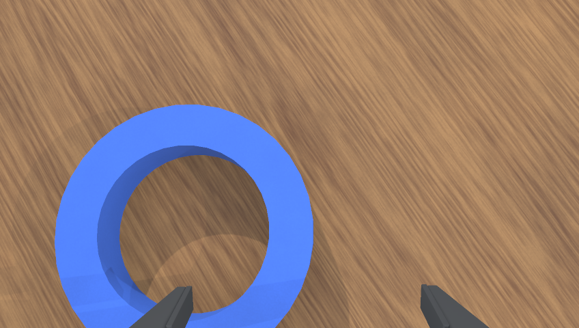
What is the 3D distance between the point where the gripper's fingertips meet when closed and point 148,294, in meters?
0.088

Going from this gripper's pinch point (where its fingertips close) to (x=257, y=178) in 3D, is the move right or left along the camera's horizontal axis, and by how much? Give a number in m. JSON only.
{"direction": "left", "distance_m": 0.020}

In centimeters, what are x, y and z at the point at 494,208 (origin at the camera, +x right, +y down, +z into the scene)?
(9.7, 2.1, 22.2)

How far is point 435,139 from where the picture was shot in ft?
0.752

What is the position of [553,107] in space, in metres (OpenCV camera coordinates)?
(0.128, -0.027, 0.228)

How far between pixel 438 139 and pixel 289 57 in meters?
0.085

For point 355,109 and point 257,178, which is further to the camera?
point 355,109

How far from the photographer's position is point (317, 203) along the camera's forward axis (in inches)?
8.95

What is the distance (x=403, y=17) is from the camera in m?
0.240

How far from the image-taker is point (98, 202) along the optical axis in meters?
0.209

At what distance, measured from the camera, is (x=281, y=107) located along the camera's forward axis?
236 mm

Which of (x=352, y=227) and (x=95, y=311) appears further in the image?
(x=352, y=227)

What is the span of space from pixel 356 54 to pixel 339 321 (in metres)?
0.130

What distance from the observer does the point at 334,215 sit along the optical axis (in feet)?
0.741

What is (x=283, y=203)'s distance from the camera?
20.4 centimetres

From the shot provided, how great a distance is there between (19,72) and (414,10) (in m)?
0.208

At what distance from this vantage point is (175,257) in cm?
22.7

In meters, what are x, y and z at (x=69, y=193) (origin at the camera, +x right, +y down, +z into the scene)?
(-0.098, 0.013, 0.210)

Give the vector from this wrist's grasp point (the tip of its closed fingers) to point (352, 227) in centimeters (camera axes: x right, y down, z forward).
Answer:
(2.4, -2.0, 4.6)

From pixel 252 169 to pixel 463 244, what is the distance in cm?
10.4

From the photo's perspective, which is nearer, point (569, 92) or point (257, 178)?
point (257, 178)

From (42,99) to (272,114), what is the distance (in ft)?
0.394

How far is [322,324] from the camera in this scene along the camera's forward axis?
0.715 ft

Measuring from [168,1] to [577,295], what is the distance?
0.805 ft
